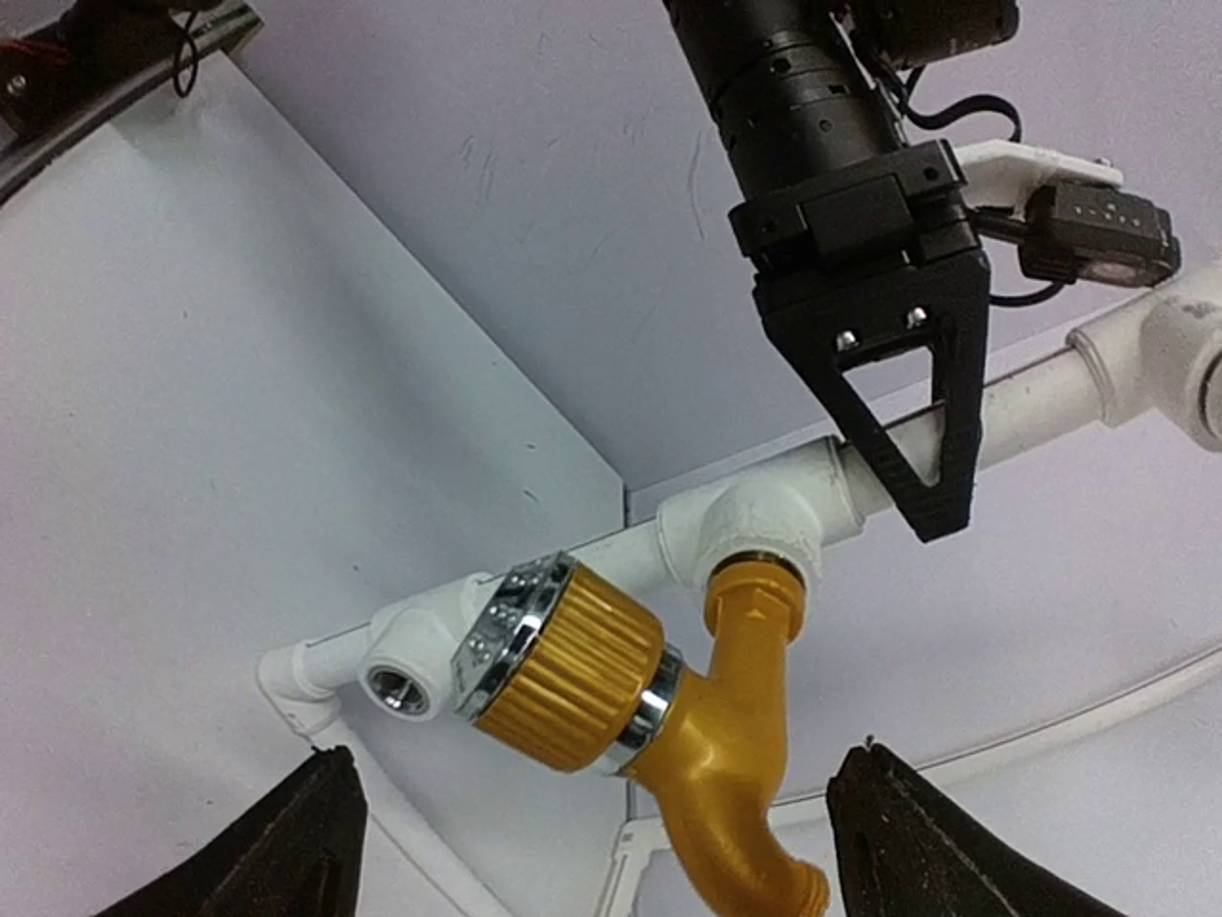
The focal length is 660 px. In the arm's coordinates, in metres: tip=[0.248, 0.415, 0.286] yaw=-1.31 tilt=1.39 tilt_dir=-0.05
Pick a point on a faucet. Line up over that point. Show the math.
Faucet: at (650, 707)
Where the gripper would land: (59, 799)
Error right in the picture ~ 0.015 m
Error up in the picture ~ 0.019 m
Picture right, in the arm's axes = (cos(yaw), sin(yaw)) = (cos(-1.31), sin(-1.31)) = (0.258, -0.966)
Picture up, in the arm's axes = (-sin(yaw), cos(yaw)) = (0.966, 0.258)
Move = error right * picture right + error up * picture up = 0.015 * (0.258, -0.966) + 0.019 * (0.966, 0.258) = (0.022, -0.010) m
Target = tip + move = (0.248, 0.415) + (0.022, -0.010) = (0.270, 0.405) m
Length of the move = sqrt(0.022**2 + (-0.010)**2) = 0.024 m
Lined up before moving (within 0.02 m)? 0.024 >= 0.02, so no
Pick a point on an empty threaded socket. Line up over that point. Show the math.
Empty threaded socket: at (398, 682)
Where the gripper would land: (59, 799)
Error right in the picture ~ 0.083 m
Error up in the picture ~ 0.080 m
Picture right, in the arm's axes = (cos(yaw), sin(yaw)) = (cos(-1.31), sin(-1.31)) = (0.258, -0.966)
Picture up, in the arm's axes = (-sin(yaw), cos(yaw)) = (0.966, 0.258)
Move = error right * picture right + error up * picture up = 0.083 * (0.258, -0.966) + 0.080 * (0.966, 0.258) = (0.099, -0.060) m
Target = tip + move = (0.248, 0.415) + (0.099, -0.060) = (0.347, 0.355) m
Length of the move = sqrt(0.099**2 + (-0.060)**2) = 0.116 m
Lined up before moving (within 0.02 m)? 0.116 >= 0.02, so no
